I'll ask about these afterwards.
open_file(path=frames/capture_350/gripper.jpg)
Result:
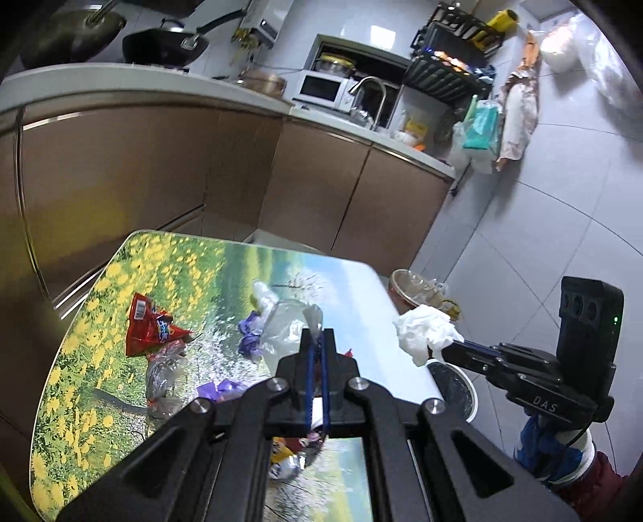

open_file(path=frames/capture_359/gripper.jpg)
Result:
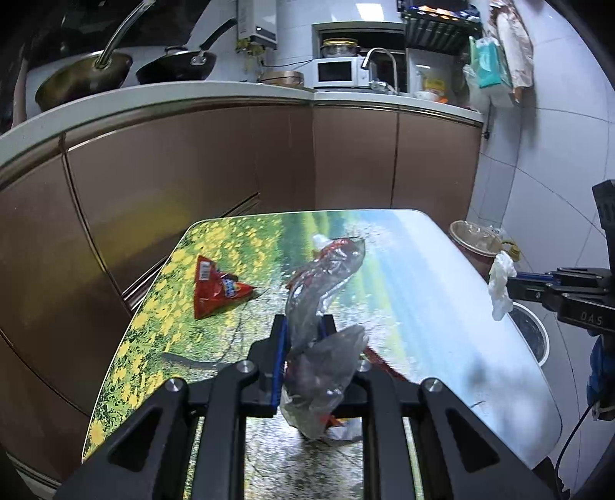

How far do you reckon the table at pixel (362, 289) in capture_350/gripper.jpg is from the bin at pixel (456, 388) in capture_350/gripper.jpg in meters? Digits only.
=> 0.524
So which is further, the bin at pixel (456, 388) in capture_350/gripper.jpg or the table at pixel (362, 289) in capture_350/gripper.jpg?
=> bin
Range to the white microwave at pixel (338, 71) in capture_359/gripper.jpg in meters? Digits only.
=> 1.278
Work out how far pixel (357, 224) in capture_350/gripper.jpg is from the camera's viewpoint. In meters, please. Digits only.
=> 1.272
